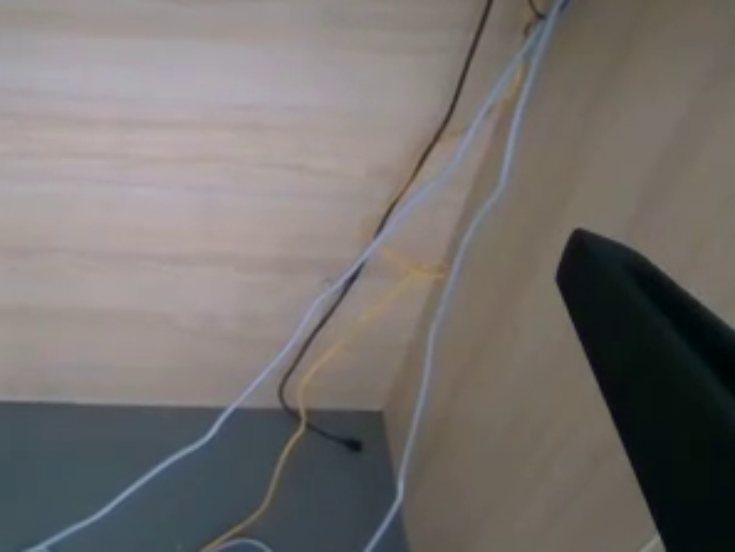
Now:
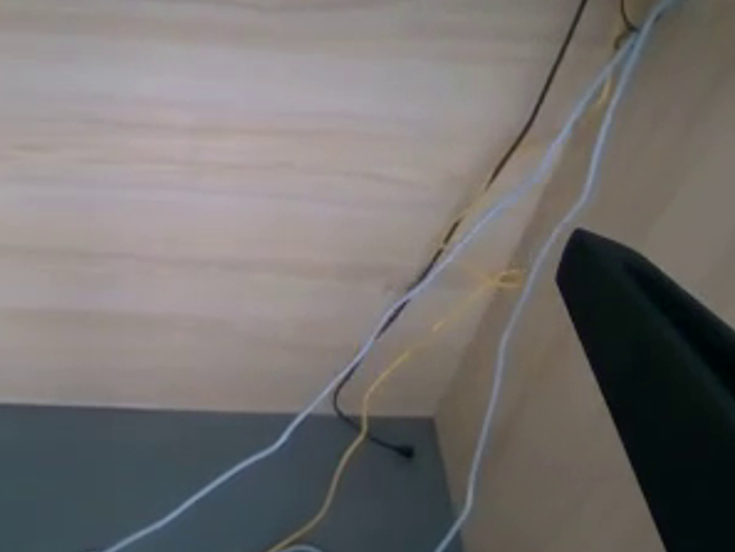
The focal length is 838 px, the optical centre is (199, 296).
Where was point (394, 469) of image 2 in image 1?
[342, 461]
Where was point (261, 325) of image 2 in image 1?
[200, 319]
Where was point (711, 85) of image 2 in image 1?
[609, 71]
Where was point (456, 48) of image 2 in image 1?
[371, 38]
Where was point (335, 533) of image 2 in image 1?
[277, 525]
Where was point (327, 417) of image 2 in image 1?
[271, 410]
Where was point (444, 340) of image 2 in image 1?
[383, 332]
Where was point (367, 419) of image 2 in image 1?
[306, 411]
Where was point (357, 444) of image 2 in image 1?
[298, 436]
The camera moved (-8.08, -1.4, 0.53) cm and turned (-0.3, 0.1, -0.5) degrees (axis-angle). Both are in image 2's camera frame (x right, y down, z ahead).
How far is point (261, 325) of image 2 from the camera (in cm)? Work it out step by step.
In image 1: (200, 319)
Lens distortion: small
Without the rotation = (200, 319) rotated by (0.3, -0.1, 0.5) degrees = (198, 315)
Disparity in x = 198 - 261 = -63 px
Pixels from centre = 198 - 199 = -1 px
Depth = (focal length * move right - pixels from centre * move ahead) / disparity = (838 * (-8.08) - (-1) * 0.53) / (-63) = (-6771.04 - (-0.53)) / (-63) = -6770.51 / (-63) = 107.5 cm
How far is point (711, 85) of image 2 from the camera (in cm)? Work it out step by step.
In image 1: (609, 71)
Lens distortion: small
Without the rotation = (609, 71) rotated by (0.3, -0.1, 0.5) degrees = (610, 70)
Disparity in x = 610 - 711 = -101 px
Pixels from centre = 610 - 199 = 411 px
Depth = (focal length * move right - pixels from centre * move ahead) / disparity = (838 * (-8.08) - 411 * 0.53) / (-101) = (-6771.04 - 217.83) / (-101) = -6988.87 / (-101) = 69.2 cm
